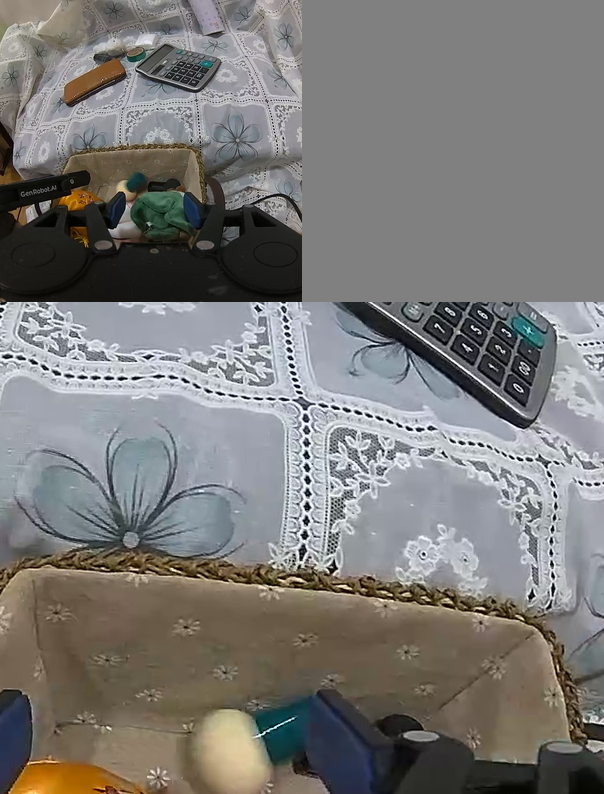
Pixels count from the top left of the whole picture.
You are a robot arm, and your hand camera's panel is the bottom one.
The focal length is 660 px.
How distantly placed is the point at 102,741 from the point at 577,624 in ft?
0.683

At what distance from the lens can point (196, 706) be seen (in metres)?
0.249

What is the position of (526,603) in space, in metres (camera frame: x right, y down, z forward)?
(0.095, 0.023, 0.266)

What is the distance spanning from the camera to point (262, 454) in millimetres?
227

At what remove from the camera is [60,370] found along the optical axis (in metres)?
0.217

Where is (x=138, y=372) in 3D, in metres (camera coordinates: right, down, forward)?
(-0.058, -0.064, 0.228)

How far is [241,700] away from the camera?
0.252m

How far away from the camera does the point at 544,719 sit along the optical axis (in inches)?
9.83

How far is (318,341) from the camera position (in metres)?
0.282

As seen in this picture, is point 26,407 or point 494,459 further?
point 494,459

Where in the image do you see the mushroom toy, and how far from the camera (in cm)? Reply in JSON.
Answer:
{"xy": [239, 750], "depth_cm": 24.4}

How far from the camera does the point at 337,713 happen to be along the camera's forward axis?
12.8 cm

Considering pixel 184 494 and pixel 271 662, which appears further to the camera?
pixel 271 662

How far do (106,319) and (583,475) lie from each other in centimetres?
23.3

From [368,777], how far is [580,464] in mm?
253

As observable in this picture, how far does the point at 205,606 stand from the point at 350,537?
58mm

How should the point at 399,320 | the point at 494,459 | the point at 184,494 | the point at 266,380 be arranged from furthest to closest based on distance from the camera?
the point at 399,320
the point at 494,459
the point at 266,380
the point at 184,494

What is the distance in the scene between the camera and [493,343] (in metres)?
0.320

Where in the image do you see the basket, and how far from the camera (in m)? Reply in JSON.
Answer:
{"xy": [255, 579], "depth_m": 0.216}
